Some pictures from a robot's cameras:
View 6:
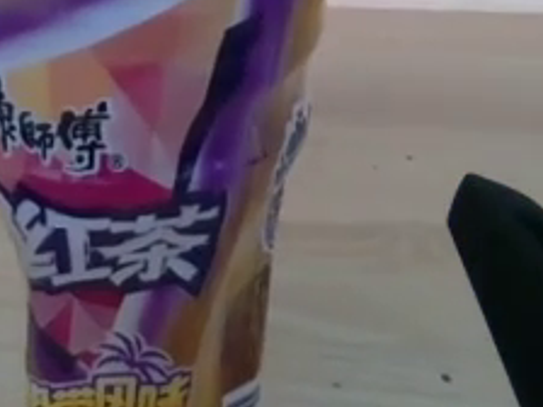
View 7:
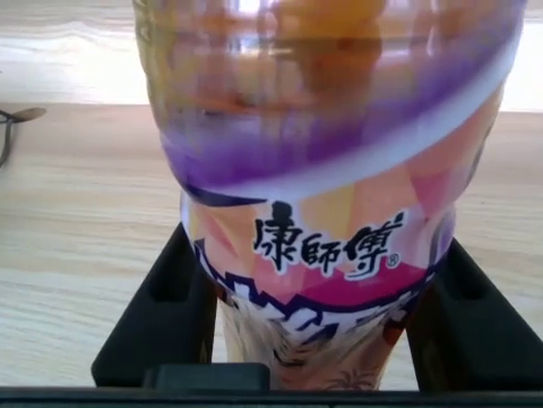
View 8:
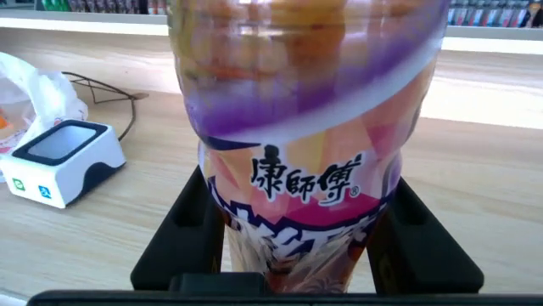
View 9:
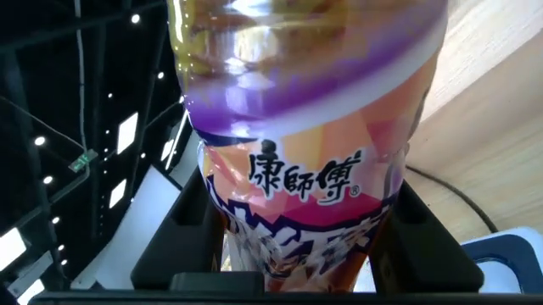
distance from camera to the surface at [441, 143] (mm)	355
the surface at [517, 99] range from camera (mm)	280
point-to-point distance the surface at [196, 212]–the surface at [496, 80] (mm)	380
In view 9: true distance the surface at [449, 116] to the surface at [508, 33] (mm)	107
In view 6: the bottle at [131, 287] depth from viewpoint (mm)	130
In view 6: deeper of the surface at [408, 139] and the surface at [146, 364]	surface at [408, 139]
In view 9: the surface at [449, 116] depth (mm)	366
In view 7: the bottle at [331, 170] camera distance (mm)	59
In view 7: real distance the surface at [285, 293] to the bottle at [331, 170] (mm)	27
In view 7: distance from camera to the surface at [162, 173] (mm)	328
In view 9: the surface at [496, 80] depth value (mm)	318
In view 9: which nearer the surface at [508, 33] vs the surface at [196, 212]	surface at [196, 212]
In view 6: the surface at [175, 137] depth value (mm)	111
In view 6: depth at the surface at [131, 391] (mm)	147
